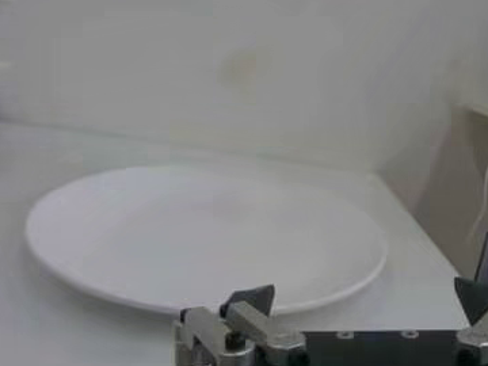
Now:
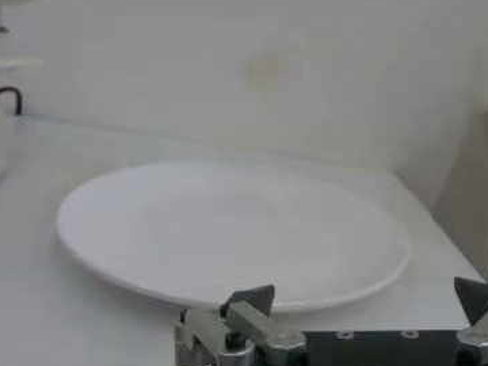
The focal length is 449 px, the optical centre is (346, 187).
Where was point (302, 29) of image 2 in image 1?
[281, 29]
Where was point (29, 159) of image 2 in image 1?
[0, 164]
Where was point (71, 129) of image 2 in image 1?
[45, 133]
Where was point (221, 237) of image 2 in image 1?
[198, 242]
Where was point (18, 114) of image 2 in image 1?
out of view
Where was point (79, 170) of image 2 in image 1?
[53, 175]
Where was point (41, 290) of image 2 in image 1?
[9, 300]
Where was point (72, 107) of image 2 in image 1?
[47, 111]
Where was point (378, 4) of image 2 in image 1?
[357, 5]
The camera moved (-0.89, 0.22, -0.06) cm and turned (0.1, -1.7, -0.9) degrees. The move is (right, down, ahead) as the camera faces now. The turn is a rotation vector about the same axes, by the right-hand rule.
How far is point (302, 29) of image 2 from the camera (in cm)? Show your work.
In image 1: (281, 29)
Lens distortion: small
Without the rotation = (281, 29) rotated by (-0.1, 1.7, 0.9) degrees = (297, 30)
Disparity in x = 297 - 302 = -5 px, too small to triangulate
Estimated depth ≈ 72.1 cm
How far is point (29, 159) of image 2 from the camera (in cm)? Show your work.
In image 1: (0, 164)
Lens distortion: small
Without the rotation = (0, 164) rotated by (-0.1, 1.7, 0.9) degrees = (21, 160)
Disparity in x = 21 - 29 = -8 px, too small to triangulate
Estimated depth ≈ 52.8 cm
